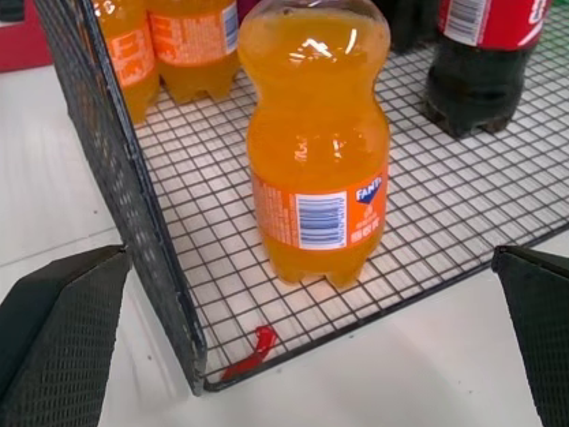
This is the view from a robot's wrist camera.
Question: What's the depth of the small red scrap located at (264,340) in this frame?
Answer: Depth: 24.7cm.

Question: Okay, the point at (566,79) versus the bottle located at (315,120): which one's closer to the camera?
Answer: Pretty sure it's the bottle located at (315,120).

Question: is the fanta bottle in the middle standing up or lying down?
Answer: It's standing upright.

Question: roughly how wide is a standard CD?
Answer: A standard CD is 12 cm across.

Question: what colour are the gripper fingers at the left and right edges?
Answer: They're black.

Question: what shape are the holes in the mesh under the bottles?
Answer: They're roughly square.

